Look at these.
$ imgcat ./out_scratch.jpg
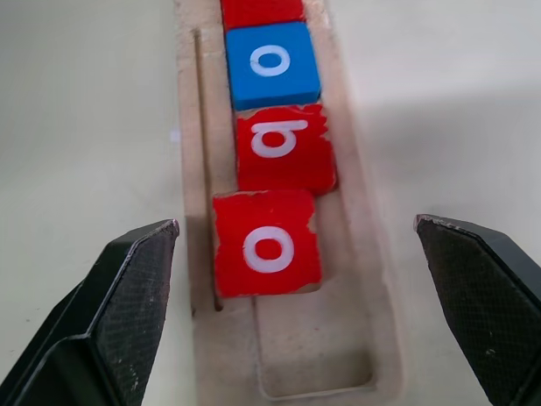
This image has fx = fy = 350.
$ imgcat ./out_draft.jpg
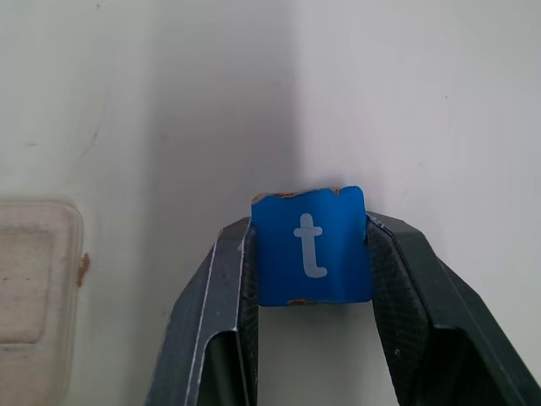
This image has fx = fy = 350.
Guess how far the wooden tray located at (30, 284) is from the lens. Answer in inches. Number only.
4.0
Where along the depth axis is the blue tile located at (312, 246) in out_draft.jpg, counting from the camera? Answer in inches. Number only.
3.6
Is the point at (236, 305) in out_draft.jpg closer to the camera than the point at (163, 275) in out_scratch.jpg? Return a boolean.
True
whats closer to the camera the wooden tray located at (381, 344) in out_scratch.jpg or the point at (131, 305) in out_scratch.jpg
point at (131, 305) in out_scratch.jpg
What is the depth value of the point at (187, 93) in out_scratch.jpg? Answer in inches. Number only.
5.2
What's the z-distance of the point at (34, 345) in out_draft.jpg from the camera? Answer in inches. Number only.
3.9
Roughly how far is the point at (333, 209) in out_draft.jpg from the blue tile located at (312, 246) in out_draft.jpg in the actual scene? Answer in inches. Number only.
0.4
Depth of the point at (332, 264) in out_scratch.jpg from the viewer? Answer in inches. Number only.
4.4
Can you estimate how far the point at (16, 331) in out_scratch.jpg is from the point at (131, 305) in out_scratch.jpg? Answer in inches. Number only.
3.0
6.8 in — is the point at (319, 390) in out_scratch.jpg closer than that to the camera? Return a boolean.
True
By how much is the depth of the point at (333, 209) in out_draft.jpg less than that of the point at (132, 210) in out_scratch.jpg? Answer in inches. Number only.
1.2
